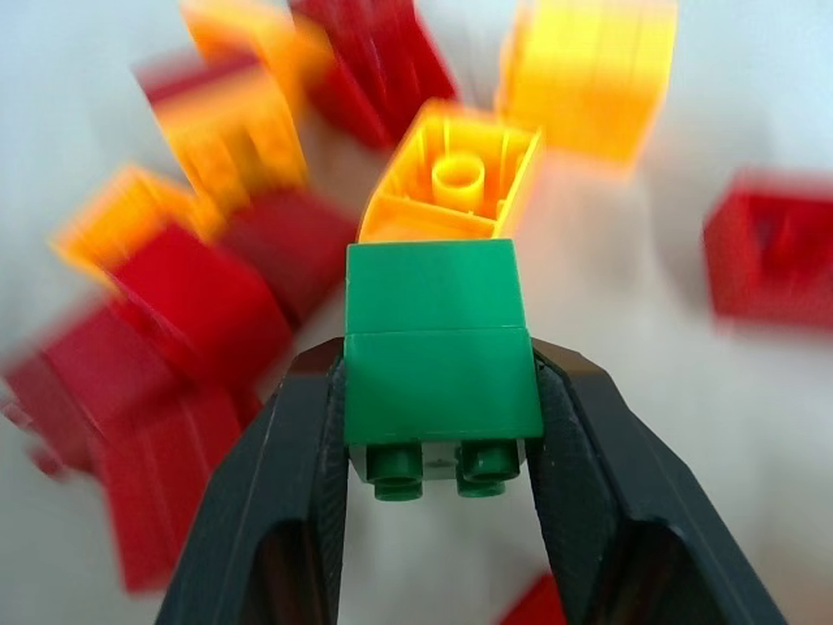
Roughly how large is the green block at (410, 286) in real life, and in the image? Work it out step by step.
Physical span: about 3.1 cm
Edge pixels: (346, 289), (518, 283)
Span in pixels = sqrt((518 - 346)^2 + (289 - 283)^2) = 172 px
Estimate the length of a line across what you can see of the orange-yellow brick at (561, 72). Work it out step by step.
Physical span: about 4.7 cm
Edge pixels: (501, 64), (665, 88)
Span in pixels = sqrt((665 - 501)^2 + (88 - 64)^2) = 166 px
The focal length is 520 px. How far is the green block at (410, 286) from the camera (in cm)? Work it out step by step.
Depth = focal length * physical span / span in pixels = 520 * 3.1 / 172 = 9.4 cm
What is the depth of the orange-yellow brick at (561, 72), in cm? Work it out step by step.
Depth = focal length * physical span / span in pixels = 520 * 4.7 / 166 = 14.7 cm
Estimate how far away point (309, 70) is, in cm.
15.5
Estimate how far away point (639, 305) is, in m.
0.137
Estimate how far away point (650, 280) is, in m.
0.140
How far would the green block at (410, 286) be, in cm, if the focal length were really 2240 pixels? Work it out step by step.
Depth = focal length * physical span / span in pixels = 2240 * 3.1 / 172 = 40.4 cm
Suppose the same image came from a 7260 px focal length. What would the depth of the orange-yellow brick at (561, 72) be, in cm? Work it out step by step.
Depth = focal length * physical span / span in pixels = 7260 * 4.7 / 166 = 205.6 cm
